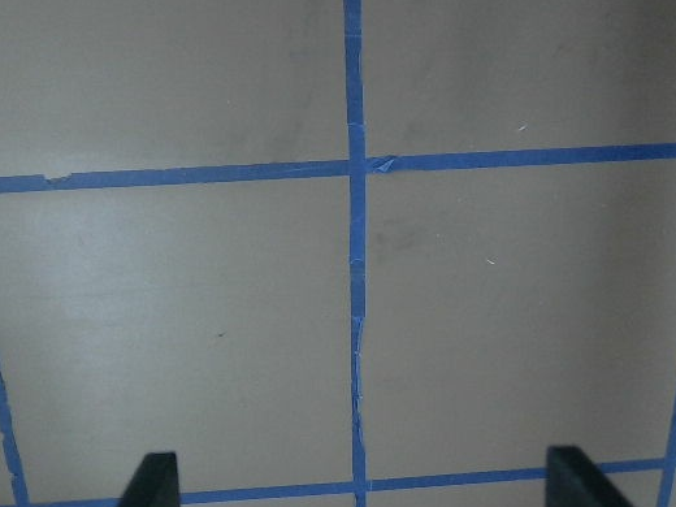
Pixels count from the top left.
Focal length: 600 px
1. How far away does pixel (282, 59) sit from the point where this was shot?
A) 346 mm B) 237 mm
A
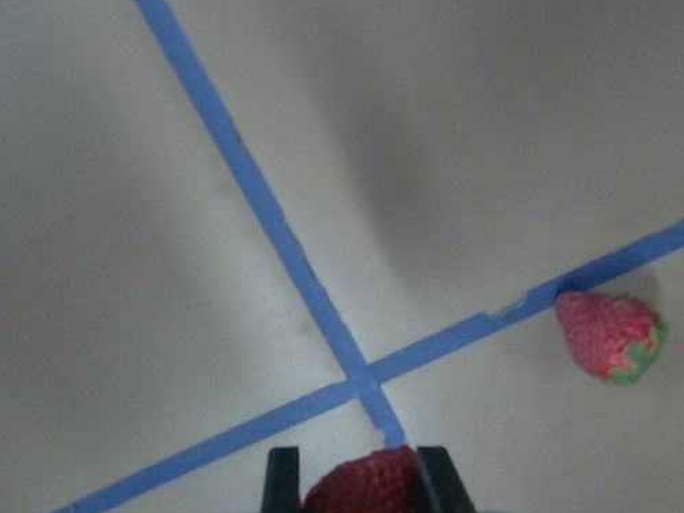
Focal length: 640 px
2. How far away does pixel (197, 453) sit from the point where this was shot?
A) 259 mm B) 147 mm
A
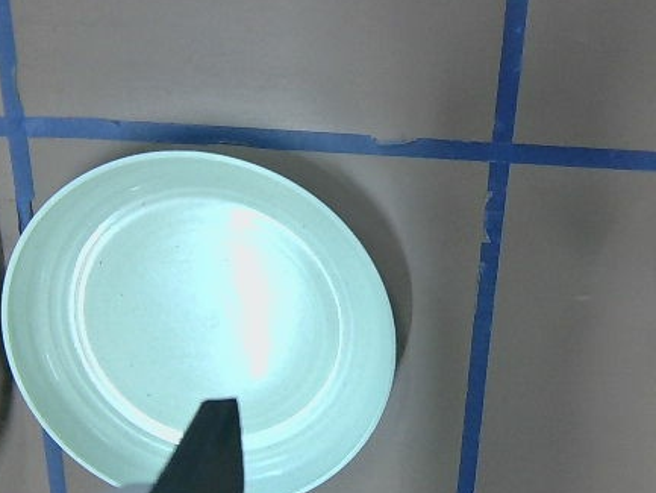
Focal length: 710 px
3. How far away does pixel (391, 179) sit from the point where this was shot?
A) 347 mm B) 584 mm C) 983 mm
A
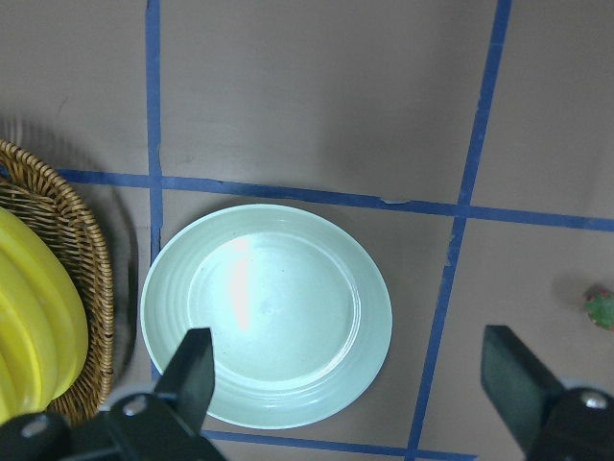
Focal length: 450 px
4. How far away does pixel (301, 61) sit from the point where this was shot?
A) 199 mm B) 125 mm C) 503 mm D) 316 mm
D
